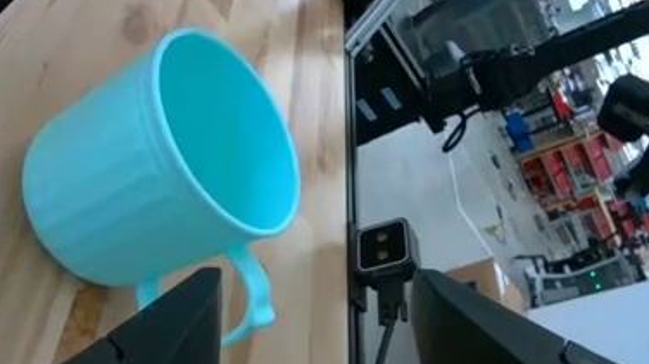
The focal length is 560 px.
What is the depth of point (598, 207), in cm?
424.2
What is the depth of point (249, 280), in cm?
21.4
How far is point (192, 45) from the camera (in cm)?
22.3
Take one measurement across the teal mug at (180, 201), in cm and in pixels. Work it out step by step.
Real size: about 11.1 cm
Edges: (96, 86), (270, 323)
Size in the image = sqrt((270 - 96)^2 + (323 - 86)^2) = 294 px
